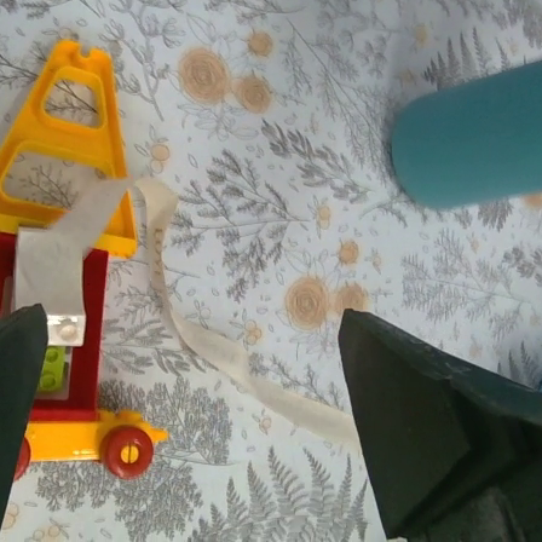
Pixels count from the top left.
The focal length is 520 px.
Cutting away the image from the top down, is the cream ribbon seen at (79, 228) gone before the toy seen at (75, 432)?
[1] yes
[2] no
[1] yes
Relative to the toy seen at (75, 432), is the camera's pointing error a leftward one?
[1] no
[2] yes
[1] no
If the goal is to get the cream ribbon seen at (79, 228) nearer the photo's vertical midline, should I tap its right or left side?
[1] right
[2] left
[2] left
